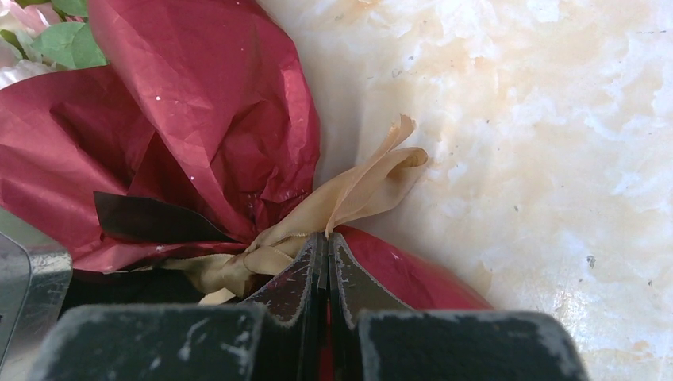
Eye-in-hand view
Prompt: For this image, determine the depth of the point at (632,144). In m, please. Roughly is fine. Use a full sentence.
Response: Looking through the camera, the point at (632,144) is about 0.18 metres away.

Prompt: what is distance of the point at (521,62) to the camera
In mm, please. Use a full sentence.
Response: The camera sees the point at (521,62) at a depth of 205 millimetres.

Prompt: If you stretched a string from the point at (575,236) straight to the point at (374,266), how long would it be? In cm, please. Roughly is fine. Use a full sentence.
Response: The real-world distance between the point at (575,236) and the point at (374,266) is approximately 11 centimetres.

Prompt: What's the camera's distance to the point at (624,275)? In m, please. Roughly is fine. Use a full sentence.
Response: In this image, the depth of the point at (624,275) is roughly 0.17 metres.

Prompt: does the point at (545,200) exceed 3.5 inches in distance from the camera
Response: yes

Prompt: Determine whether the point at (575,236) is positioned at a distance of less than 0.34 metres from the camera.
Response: yes

